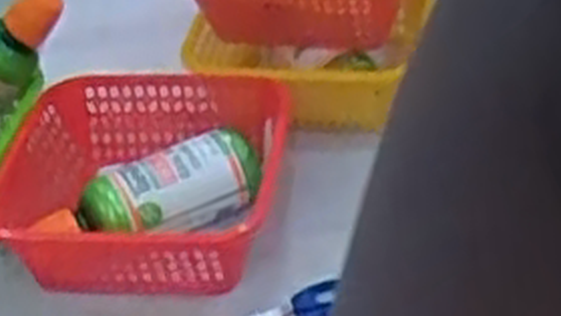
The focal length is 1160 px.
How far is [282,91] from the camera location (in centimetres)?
102.7

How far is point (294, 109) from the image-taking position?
1037 mm

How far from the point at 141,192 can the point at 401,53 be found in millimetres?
311

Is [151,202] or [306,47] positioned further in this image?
[306,47]

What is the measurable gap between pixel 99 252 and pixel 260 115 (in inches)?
9.51

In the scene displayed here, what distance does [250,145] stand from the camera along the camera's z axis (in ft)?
3.292

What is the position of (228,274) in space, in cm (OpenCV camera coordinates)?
(-4.0, 9.0, 91.1)

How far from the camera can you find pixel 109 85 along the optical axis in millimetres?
1043

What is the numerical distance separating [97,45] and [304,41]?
0.264m

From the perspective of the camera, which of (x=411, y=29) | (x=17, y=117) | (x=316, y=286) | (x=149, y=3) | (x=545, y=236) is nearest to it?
(x=545, y=236)

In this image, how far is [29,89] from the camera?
3.437 ft

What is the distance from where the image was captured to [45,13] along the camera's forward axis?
1.032 meters

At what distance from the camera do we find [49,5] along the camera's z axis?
1010mm

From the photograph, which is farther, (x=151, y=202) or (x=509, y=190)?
(x=151, y=202)

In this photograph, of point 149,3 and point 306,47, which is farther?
point 149,3

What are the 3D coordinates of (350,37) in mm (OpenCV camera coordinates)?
(67, -115, 1100)

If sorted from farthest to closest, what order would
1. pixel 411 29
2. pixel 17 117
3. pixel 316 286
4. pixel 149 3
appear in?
pixel 149 3
pixel 411 29
pixel 17 117
pixel 316 286

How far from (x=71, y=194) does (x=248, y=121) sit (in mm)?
170

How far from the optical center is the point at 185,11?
4.358 ft

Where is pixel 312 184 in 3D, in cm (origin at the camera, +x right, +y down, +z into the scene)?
(2.8, 2.3, 101.8)

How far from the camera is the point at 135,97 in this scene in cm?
105.0

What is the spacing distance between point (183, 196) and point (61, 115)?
0.157 m

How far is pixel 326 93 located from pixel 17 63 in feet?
0.903
